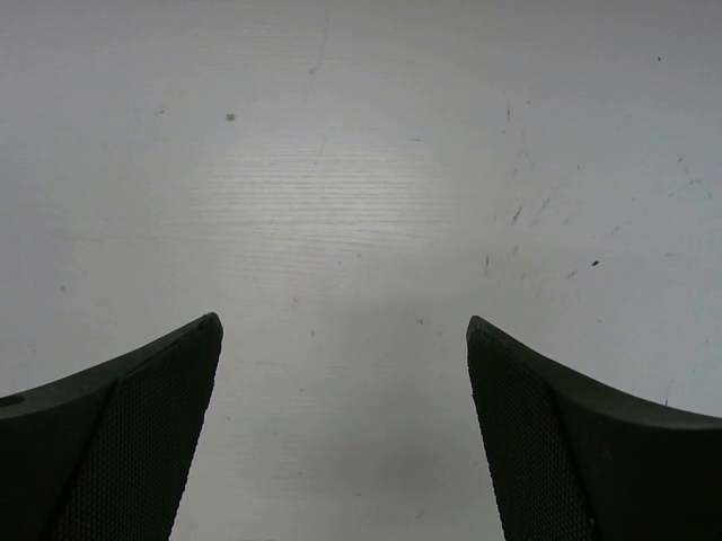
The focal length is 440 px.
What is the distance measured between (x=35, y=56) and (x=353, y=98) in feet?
0.855

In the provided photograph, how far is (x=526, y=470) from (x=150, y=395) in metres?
0.086

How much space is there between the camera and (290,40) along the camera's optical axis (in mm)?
349

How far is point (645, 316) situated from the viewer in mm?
329

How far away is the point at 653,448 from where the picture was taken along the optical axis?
0.053 metres

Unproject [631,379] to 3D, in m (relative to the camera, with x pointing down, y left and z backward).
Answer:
(0.076, -0.202, -0.327)

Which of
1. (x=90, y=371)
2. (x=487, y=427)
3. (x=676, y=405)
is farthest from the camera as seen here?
(x=676, y=405)

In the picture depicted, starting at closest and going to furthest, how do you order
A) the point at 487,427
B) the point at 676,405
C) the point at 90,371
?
the point at 90,371 < the point at 487,427 < the point at 676,405

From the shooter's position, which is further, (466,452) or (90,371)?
(466,452)

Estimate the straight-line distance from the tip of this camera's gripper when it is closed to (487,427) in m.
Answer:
0.056

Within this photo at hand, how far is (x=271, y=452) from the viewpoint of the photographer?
333mm

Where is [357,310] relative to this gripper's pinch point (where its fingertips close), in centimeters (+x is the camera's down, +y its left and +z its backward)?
(0.9, -0.3, -18.6)

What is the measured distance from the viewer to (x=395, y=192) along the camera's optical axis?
339 mm

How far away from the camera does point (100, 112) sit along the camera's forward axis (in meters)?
0.350

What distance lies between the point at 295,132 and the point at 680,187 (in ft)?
0.982

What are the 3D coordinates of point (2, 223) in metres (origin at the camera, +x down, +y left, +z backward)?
(-0.043, 0.285, -0.347)

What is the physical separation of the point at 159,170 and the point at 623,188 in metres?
0.360

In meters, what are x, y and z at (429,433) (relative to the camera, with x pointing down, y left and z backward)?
(0.117, -0.051, -0.330)

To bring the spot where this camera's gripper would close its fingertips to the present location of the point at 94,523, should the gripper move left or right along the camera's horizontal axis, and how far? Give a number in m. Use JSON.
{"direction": "left", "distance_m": 0.044}

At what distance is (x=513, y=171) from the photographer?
337 millimetres

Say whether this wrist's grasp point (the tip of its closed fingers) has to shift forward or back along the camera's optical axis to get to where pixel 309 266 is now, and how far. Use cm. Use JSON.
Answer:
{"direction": "forward", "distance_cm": 18.9}

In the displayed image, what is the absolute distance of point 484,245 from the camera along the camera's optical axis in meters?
0.335

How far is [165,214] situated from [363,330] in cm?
17.9

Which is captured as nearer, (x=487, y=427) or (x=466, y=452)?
(x=487, y=427)

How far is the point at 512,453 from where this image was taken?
0.338 ft

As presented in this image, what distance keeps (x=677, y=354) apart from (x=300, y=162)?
1.050ft
